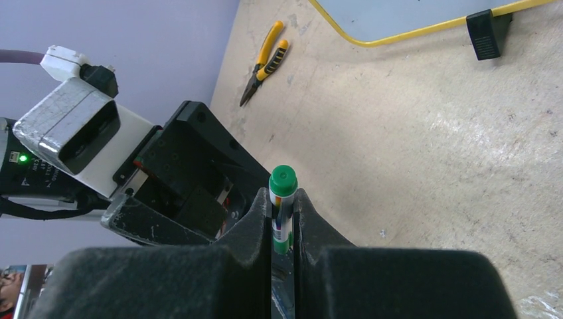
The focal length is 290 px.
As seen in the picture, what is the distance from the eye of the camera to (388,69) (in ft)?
0.865

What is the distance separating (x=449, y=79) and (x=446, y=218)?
10.3 cm

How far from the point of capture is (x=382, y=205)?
24.9cm

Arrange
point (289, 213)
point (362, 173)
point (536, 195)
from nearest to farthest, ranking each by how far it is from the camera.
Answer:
1. point (289, 213)
2. point (536, 195)
3. point (362, 173)

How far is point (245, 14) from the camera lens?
0.594 meters

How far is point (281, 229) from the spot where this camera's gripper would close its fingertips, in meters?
0.015

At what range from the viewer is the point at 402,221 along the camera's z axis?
23.1 centimetres

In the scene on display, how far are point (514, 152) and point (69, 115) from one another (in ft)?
0.834

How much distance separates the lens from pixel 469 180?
19.3 centimetres

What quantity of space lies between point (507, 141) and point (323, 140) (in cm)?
17.9

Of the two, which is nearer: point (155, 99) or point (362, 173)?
point (362, 173)

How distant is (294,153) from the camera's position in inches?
14.69

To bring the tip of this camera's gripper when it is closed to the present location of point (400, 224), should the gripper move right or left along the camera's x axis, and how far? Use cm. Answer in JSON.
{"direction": "right", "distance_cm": 9.3}

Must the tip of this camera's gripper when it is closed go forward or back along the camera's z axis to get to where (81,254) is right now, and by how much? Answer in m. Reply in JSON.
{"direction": "back", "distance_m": 0.115}

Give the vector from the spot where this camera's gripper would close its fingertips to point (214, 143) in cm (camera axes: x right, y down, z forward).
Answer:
(-5.2, -4.1, 6.9)

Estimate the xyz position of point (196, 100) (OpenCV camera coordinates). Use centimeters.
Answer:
(-22.4, -15.8, 71.5)

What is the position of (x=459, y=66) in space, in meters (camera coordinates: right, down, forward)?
(0.126, -0.071, 0.209)

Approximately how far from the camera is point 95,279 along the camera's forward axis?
0.103 ft

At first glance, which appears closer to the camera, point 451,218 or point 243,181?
point 451,218

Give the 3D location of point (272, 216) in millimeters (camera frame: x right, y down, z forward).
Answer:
(-6, 22, 122)

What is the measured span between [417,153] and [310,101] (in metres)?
0.167

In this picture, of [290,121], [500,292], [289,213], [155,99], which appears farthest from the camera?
[155,99]

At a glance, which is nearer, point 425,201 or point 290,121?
point 425,201

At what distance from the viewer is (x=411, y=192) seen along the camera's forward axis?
0.227m

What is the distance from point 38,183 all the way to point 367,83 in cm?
28.3

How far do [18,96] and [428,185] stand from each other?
29.10 inches

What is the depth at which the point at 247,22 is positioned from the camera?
1.910 feet
